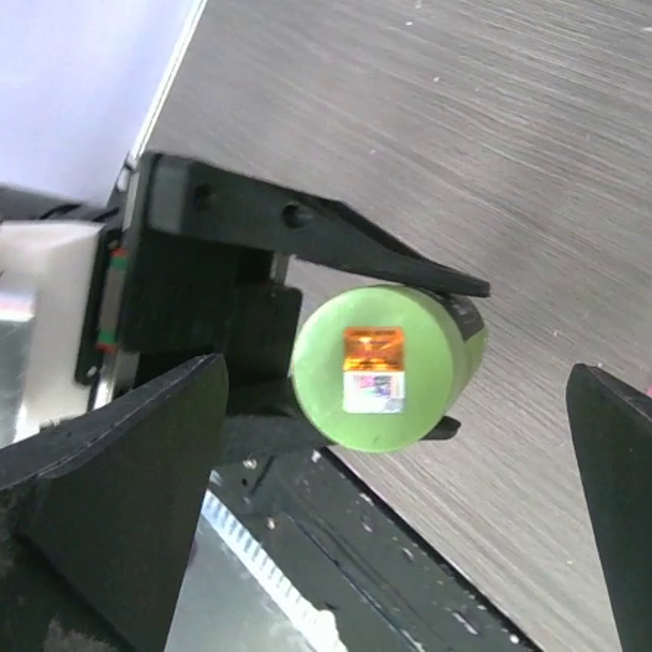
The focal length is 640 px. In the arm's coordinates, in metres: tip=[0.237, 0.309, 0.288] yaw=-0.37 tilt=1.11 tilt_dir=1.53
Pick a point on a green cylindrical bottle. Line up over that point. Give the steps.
Green cylindrical bottle: pixel (389, 347)
Spot straight below the gripper: (461, 376)
Offset right in the image ≈ -0.020 m
Offset up in the image ≈ 0.008 m
Image right, in the arm's axes = (cos(yaw), sin(yaw)) = (cos(-0.37), sin(-0.37)) = (0.932, -0.362)
Image up, in the arm's axes = (-sin(yaw), cos(yaw)) = (0.362, 0.932)
Move = offset right * image right + offset up * image up = -0.020 * (0.932, -0.362) + 0.008 * (0.362, 0.932) = (-0.016, 0.015) m
New position = tip + move = (0.237, 0.309) + (-0.016, 0.015) = (0.221, 0.324) m
Length of the move = sqrt((-0.016)^2 + 0.015^2) = 0.022 m
Already lined up (within 0.02 m)? 0.022 >= 0.02, so no
